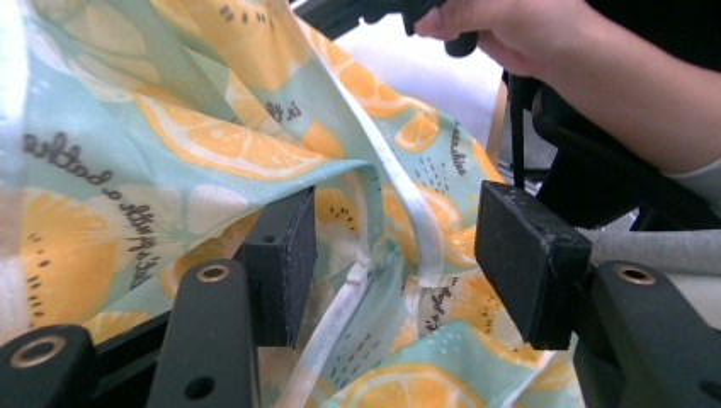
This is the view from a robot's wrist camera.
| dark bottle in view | 0 |
